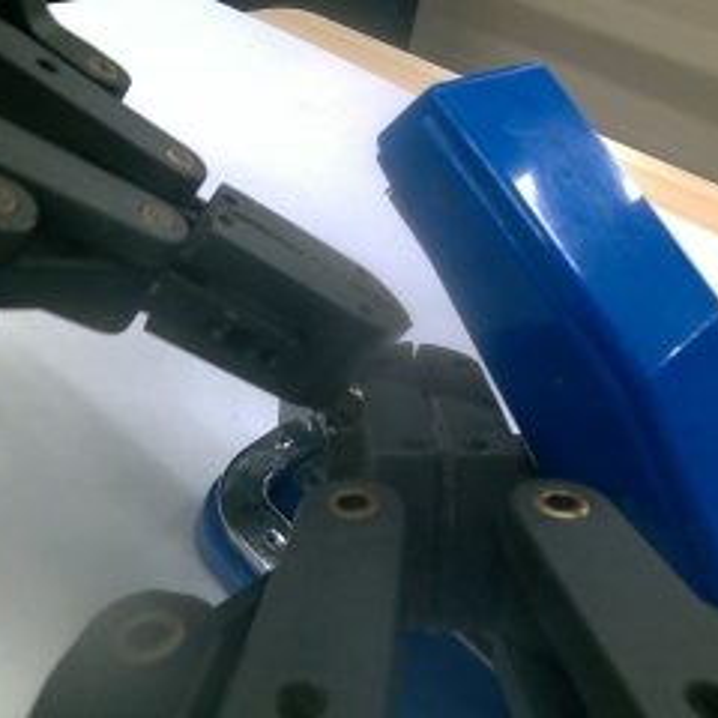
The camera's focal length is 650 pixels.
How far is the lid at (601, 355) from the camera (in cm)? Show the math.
Physical size ≈ 2.5 cm
Edge pixels: (510, 406), (714, 293)
Apparent size = √((714 − 510)² + (406 − 293)²) = 233 px
Distance from the camera = focal length × physical size ÷ apparent size = 650 × 2.5 ÷ 233 = 7.0 cm
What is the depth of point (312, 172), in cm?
25.7
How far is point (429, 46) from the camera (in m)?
1.43
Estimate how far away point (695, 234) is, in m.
0.25
